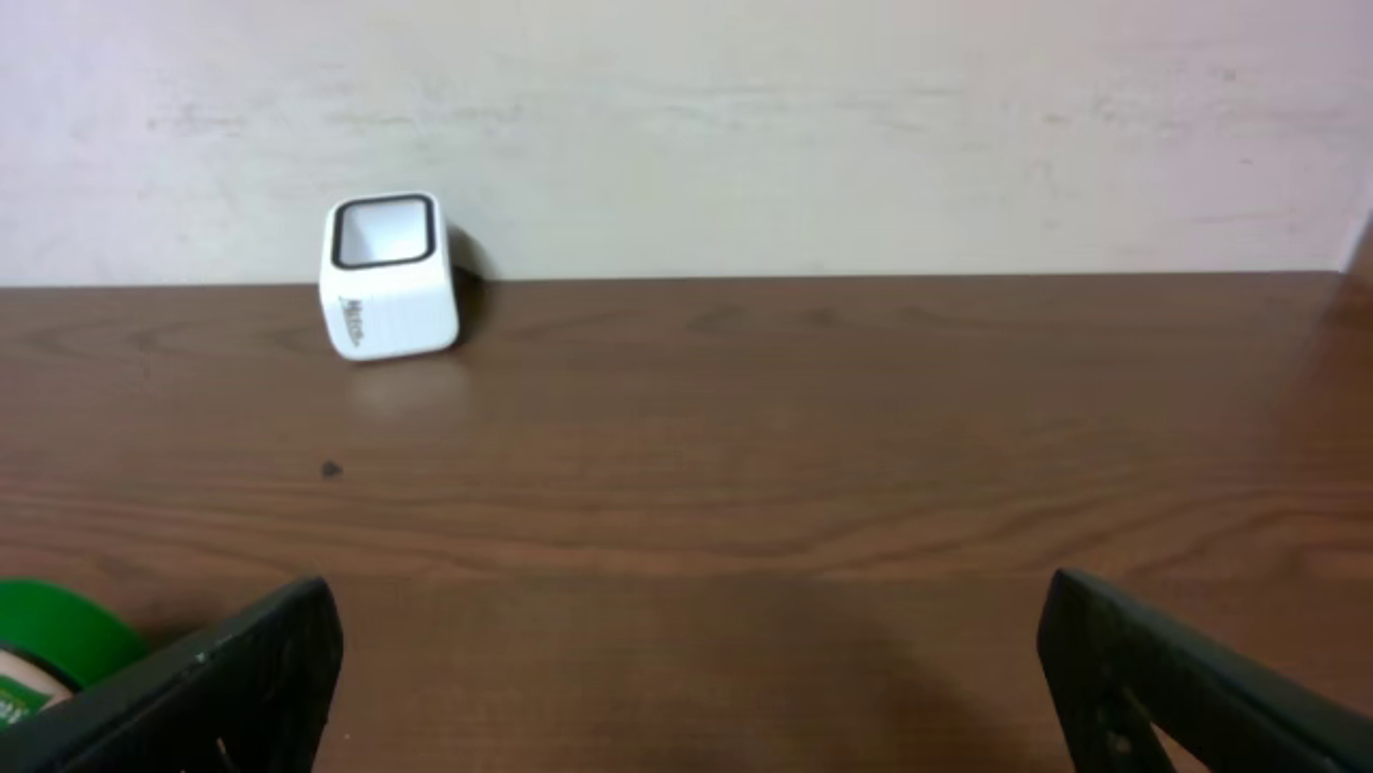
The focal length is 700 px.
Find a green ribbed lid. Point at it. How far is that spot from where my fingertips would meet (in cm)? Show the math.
Where the fingertips would meet: pixel (678, 639), depth ≈ 9.5 cm
Green ribbed lid: pixel (58, 630), depth ≈ 23.0 cm
Ahead = object depth - fingertip depth = 23.0 - 9.5 = 13.5 cm
Right of the fingertips ≈ -20.7 cm
Down from the fingertips ≈ 4.7 cm
Distance = √(ahead² + right² + down²) = √(13.5² + (-20.7)² + 4.7²) = 25.2 cm
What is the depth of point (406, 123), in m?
0.558
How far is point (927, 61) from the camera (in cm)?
52.5
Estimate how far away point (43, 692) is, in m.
0.218
